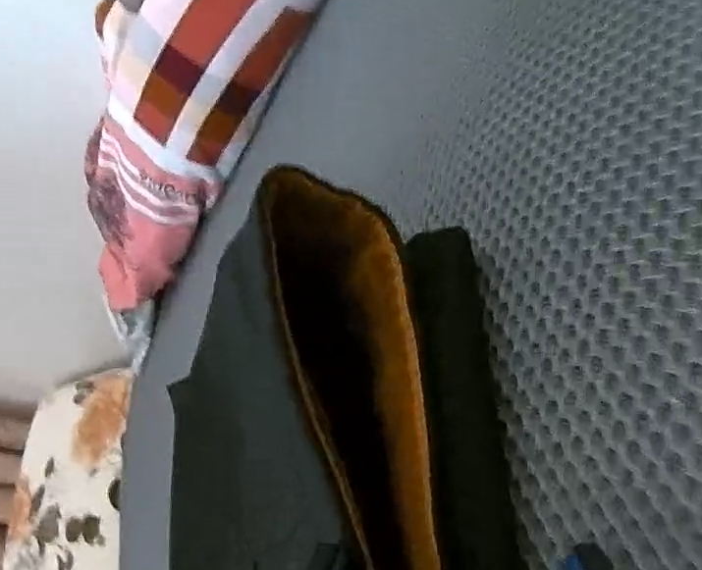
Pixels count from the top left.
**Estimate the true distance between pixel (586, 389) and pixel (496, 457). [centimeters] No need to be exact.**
3 centimeters.

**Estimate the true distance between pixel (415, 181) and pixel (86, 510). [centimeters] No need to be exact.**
92 centimeters.

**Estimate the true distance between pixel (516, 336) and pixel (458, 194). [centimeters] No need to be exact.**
6 centimeters.

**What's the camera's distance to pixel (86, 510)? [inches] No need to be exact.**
36 inches.

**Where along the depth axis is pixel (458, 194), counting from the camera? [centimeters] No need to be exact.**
20 centimeters.

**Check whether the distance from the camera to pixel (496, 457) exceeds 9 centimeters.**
Yes.

